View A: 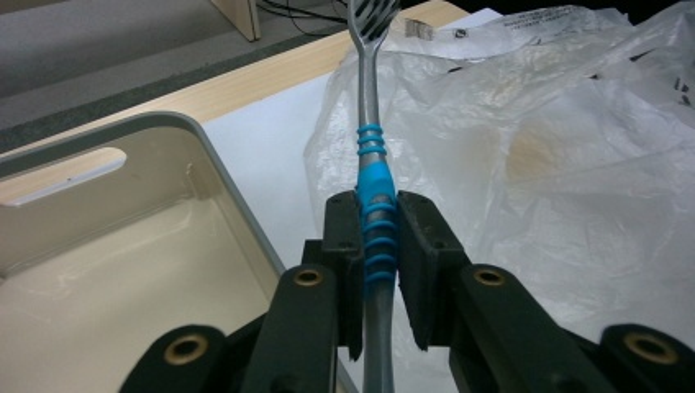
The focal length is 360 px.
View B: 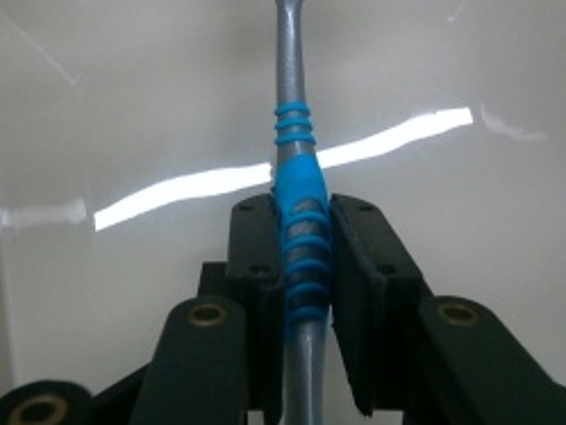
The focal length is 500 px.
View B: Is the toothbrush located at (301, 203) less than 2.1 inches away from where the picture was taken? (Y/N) N
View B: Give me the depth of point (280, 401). 3.1 inches
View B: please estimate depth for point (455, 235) 5.3 inches
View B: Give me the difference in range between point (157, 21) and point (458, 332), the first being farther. 2.9 inches
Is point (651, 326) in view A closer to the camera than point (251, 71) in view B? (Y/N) N
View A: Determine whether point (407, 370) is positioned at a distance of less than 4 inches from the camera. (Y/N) N
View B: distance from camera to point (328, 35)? 5.6 inches
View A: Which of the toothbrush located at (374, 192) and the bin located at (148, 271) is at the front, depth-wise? the toothbrush
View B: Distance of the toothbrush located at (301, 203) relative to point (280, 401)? 1.3 inches
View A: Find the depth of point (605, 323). 10.5 inches
